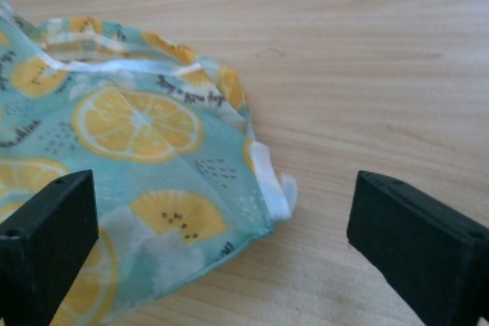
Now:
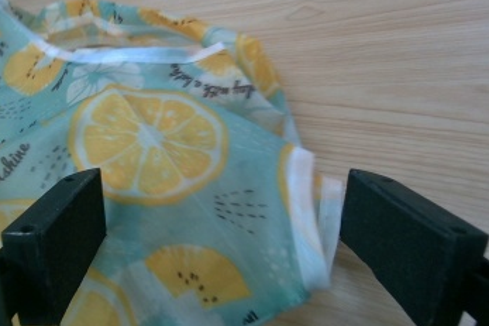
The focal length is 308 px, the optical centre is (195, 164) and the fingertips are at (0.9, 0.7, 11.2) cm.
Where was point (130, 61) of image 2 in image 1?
[125, 69]
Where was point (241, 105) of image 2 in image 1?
[214, 109]
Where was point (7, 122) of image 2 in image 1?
[13, 117]
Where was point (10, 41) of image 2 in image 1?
[19, 51]
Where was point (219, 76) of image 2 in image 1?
[197, 87]
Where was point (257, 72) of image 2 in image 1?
[231, 94]
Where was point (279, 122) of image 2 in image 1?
[243, 127]
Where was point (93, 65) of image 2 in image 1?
[93, 72]
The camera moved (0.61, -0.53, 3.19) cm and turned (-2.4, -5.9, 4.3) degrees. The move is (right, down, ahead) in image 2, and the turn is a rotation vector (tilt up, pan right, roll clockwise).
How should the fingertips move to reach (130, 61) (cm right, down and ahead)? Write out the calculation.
In image 1: (125, 69)
Lens distortion: small
Corrected for the turn = (125, 69) rotated by (2.4, 5.9, -4.3) degrees = (150, 61)
Parallax in x = 150 - 130 = 20 px
Pixels from centre = 150 - 195 = -45 px
Depth = (focal length * move right - pixels from centre * move ahead) / parallax = (308 * 0.61 - (-45) * 3.19) / 20 = (187.88 - (-143.55)) / 20 = 331.43 / 20 = 16.6 cm
Right of the camera = (x - centre x) * depth / focal length = (130 - 195) * 16.6 / 308 = -3.5 cm
Down from the camera = (y - centre y) * depth / focal length = (61 - 164) * 16.6 / 308 = -5.6 cm
Offset = (right, down, depth) - fingertips = (-3.5, -5.6, 16.6) - (0.9, 0.7, 11.2) = (-4.4, -6.3, 5.4) cm
Between the fingers? no
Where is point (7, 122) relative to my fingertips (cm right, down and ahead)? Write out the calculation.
In image 1: (13, 117)
Lens distortion: small
Corrected for the turn = (13, 117) rotated by (2.4, 5.9, -4.3) degrees = (49, 119)
Parallax in x = 49 - 7 = 42 px
Pixels from centre = 49 - 195 = -146 px
Depth = (focal length * move right - pixels from centre * move ahead) / parallax = (308 * 0.61 - (-146) * 3.19) / 42 = (187.88 - (-465.74)) / 42 = 653.62 / 42 = 15.6 cm
Right of the camera = (x - centre x) * depth / focal length = (7 - 195) * 15.6 / 308 = -9.5 cm
Down from the camera = (y - centre y) * depth / focal length = (122 - 164) * 15.6 / 308 = -2.1 cm
Offset = (right, down, depth) - fingertips = (-9.5, -2.1, 15.6) - (0.9, 0.7, 11.2) = (-10.4, -2.8, 4.4) cm
Between the fingers? no
